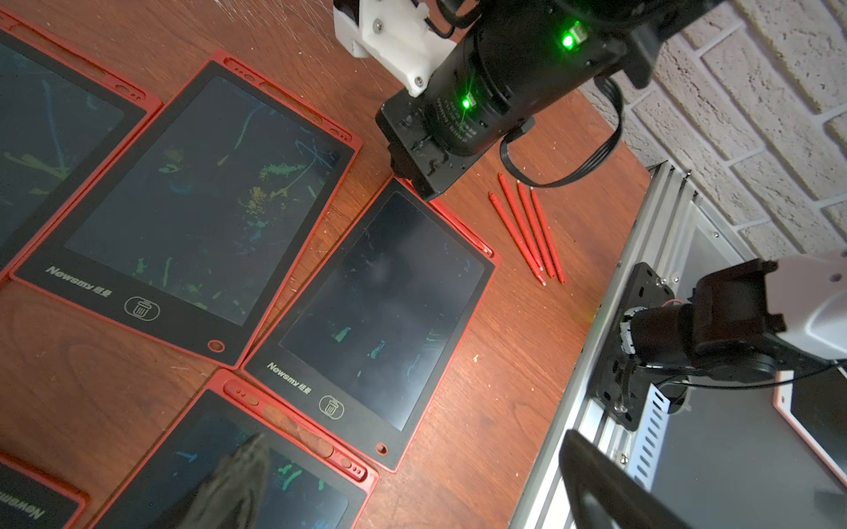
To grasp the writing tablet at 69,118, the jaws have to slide left.
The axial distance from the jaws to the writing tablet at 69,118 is 17.6 cm.
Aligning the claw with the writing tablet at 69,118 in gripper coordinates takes 25.2 cm to the left and 8.4 cm up.
